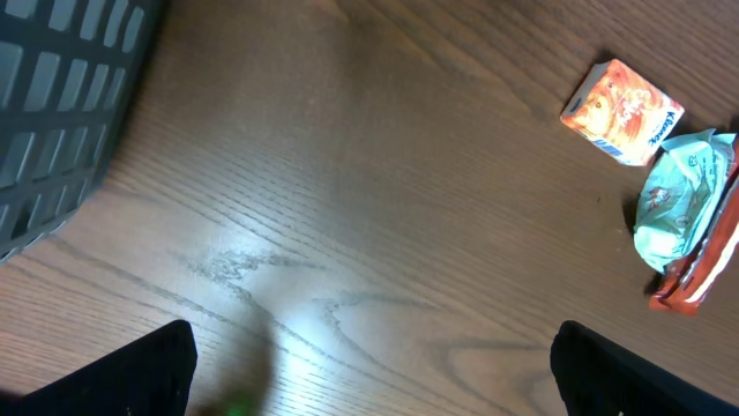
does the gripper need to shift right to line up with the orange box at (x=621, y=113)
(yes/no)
Yes

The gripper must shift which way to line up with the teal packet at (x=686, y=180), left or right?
I'd say right.

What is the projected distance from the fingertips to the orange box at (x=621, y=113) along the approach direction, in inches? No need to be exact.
It's 8 inches.

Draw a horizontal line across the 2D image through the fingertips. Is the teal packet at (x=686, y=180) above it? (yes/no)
Yes.

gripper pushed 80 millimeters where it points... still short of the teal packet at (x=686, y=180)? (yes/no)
Yes

